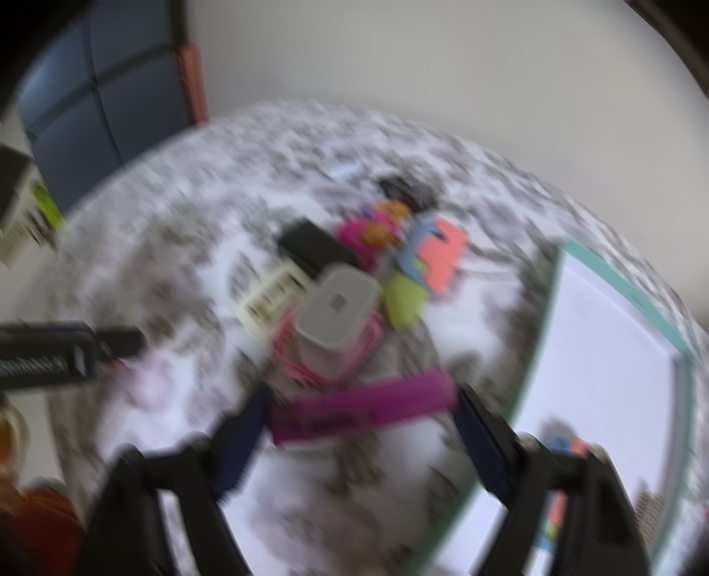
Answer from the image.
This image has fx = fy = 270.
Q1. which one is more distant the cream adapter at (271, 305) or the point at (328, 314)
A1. The cream adapter at (271, 305).

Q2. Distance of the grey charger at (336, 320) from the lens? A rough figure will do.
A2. 4 inches.

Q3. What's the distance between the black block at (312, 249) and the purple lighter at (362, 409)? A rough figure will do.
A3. 4 inches.

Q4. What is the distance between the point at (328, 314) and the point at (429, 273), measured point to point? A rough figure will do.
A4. 4 inches.

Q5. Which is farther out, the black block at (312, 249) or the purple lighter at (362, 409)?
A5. The black block.

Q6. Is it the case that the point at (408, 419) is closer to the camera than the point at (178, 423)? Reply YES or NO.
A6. YES.

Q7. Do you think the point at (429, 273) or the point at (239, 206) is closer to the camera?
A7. The point at (429, 273).

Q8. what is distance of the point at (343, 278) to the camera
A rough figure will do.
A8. 5 inches.

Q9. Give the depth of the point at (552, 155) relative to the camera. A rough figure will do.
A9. 12 inches.

